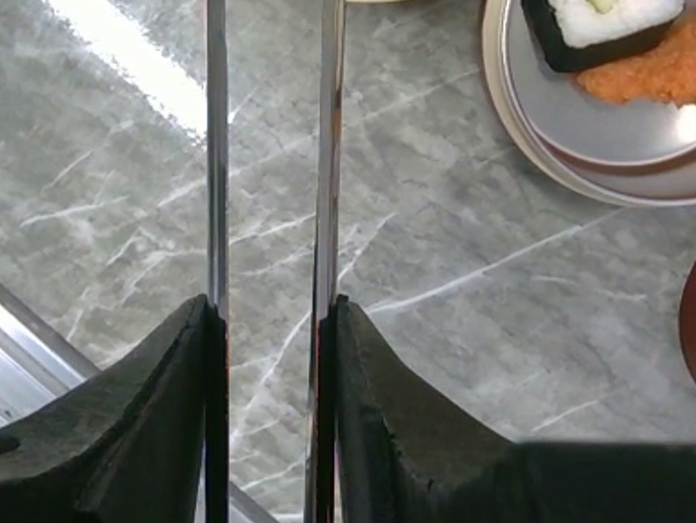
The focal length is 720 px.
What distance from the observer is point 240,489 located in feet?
1.132

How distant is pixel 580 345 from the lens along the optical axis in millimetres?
312

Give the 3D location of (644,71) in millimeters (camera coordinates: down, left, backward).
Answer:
(-65, -101, -248)

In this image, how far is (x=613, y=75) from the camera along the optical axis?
0.252m

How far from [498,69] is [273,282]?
0.134 metres

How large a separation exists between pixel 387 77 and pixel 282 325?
0.117 metres

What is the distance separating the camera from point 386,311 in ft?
1.027

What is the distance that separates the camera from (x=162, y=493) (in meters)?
0.090

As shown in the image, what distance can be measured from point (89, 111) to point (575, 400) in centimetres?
24.3

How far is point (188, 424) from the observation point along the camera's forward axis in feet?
0.353

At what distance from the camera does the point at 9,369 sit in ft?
1.086

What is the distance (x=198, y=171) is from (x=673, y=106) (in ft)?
0.615

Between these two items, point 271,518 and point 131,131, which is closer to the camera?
point 131,131

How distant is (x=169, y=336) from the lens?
11.6cm

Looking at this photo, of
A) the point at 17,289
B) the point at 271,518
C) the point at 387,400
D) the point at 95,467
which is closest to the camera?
the point at 95,467

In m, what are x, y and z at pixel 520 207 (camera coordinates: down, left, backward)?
(-0.022, -0.070, -0.296)

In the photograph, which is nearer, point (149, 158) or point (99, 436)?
point (99, 436)

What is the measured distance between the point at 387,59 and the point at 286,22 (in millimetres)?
43

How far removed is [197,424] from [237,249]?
7.75 inches

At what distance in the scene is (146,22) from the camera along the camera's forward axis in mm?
281

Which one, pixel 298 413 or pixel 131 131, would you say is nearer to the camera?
pixel 131 131

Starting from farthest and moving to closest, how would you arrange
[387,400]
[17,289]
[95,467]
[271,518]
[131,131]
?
[271,518]
[17,289]
[131,131]
[387,400]
[95,467]

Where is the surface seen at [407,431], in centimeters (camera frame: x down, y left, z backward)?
(1.9, -0.7, -8.1)
